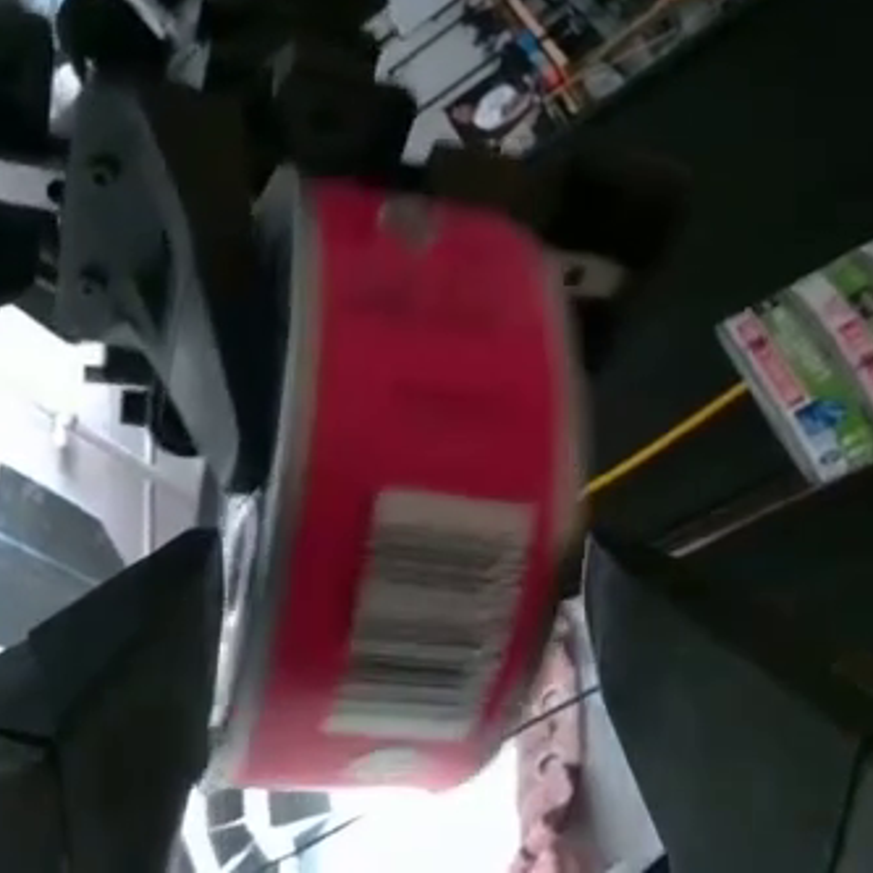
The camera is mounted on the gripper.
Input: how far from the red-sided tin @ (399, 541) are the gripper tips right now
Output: 0.6 cm.
